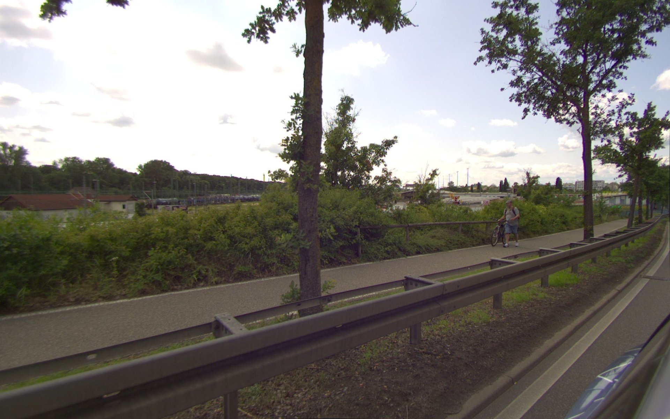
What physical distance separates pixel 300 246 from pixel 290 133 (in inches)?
177

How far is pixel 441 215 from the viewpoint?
11902mm

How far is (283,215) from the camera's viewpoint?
7.51m

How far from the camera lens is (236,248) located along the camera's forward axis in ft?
21.7

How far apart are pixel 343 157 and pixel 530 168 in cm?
2386

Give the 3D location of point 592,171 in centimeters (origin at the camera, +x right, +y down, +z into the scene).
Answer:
(836, -104, 1104)

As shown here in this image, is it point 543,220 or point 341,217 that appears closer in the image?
point 341,217

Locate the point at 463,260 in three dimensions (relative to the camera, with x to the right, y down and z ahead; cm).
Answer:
(343, 136, 896)

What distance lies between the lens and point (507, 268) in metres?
7.86

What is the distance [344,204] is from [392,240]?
5.09ft

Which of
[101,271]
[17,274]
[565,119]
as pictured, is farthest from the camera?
[565,119]

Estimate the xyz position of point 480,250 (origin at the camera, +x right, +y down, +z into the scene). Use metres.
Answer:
(4.77, 1.36, 11.01)

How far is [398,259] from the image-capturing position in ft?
28.3

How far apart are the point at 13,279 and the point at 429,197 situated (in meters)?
20.5

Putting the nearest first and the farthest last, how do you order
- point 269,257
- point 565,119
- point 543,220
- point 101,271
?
point 101,271, point 269,257, point 565,119, point 543,220

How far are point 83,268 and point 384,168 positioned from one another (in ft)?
29.5

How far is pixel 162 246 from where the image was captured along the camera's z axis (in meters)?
5.75

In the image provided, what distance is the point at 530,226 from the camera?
1626 cm

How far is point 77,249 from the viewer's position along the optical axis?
5.25m

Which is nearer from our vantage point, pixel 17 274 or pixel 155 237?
pixel 17 274

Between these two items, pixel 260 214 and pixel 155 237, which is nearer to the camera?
pixel 155 237

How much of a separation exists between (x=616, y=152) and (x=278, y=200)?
21503mm

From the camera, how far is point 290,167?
1229cm
